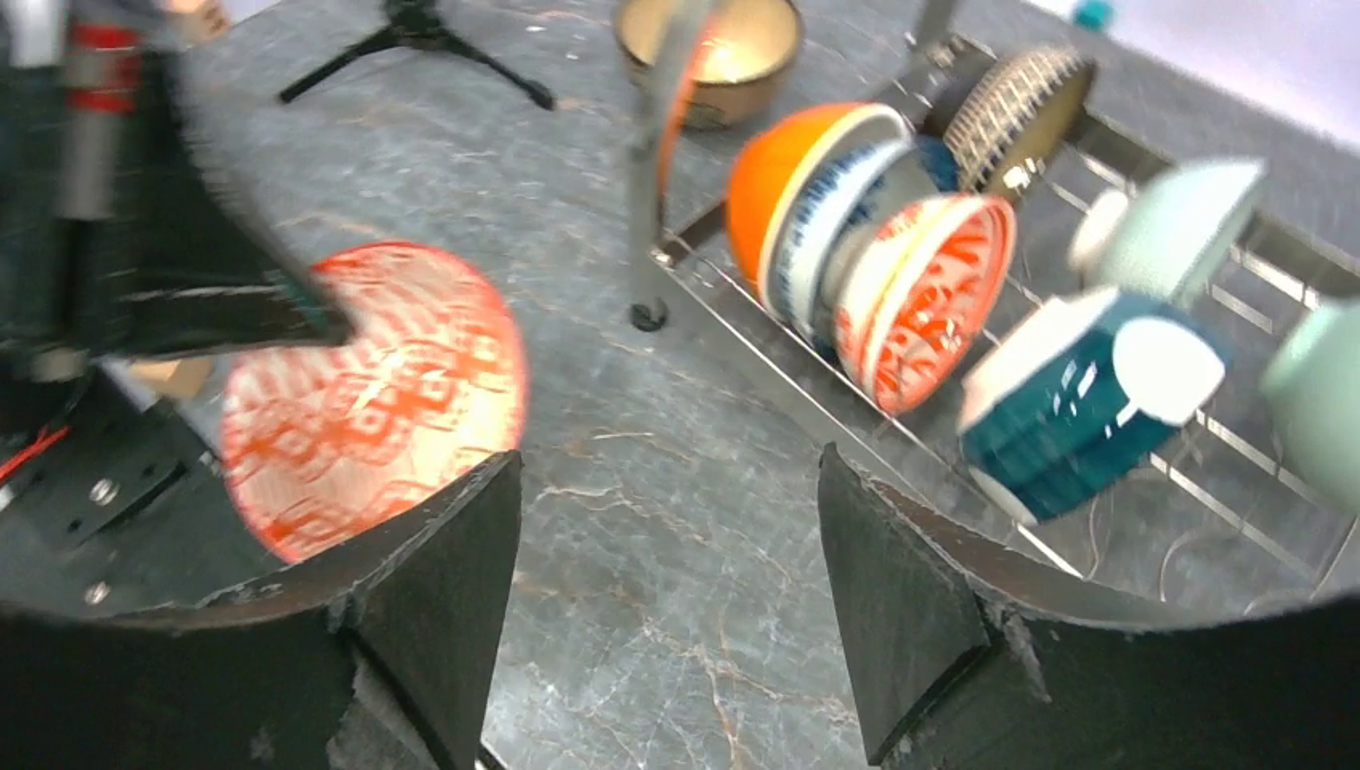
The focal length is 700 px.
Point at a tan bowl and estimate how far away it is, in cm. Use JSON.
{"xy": [752, 40], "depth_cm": 50.4}
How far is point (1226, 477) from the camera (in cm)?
39.2
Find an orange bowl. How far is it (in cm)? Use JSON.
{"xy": [828, 129], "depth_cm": 31.3}
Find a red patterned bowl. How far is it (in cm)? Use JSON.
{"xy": [361, 421], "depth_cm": 28.1}
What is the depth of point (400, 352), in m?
0.284
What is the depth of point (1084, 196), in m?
0.493
